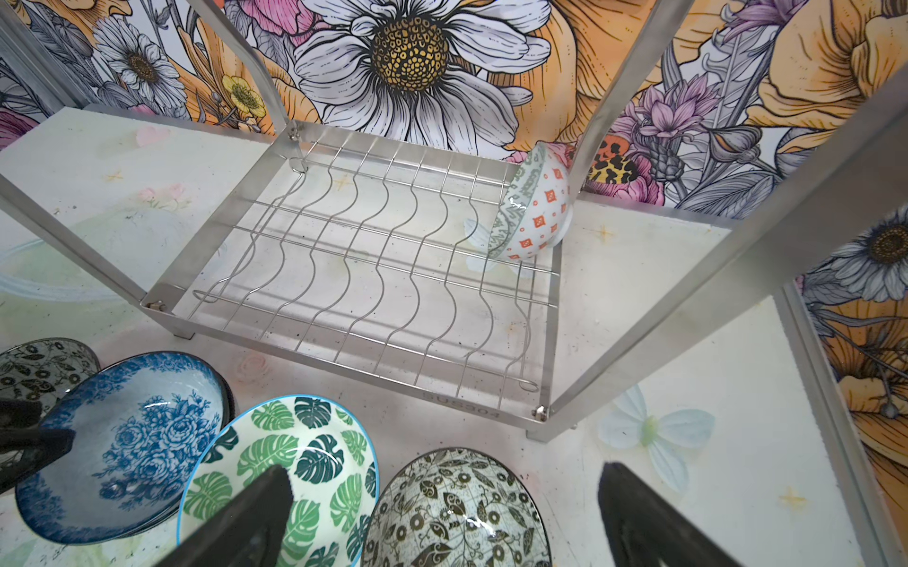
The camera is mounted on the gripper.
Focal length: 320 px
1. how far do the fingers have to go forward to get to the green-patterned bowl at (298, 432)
approx. 123 millimeters
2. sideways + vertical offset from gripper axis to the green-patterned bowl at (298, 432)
left: 115 millimeters, down: 115 millimeters
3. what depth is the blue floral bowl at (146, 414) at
approx. 265 millimeters
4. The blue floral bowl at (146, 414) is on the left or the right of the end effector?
left
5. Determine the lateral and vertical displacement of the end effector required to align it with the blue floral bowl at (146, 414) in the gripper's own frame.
left: 247 millimeters, down: 111 millimeters
